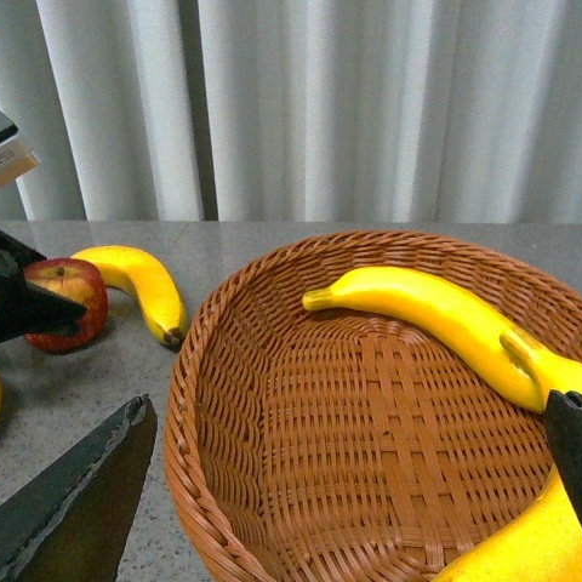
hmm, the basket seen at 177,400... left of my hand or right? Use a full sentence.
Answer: Relative to the end effector, the basket seen at 177,400 falls on the left.
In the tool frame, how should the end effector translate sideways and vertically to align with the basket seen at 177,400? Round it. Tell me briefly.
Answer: Go 7 cm left and 9 cm down.
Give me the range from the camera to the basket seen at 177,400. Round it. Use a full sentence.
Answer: The basket seen at 177,400 has a depth from the camera of 24 cm.
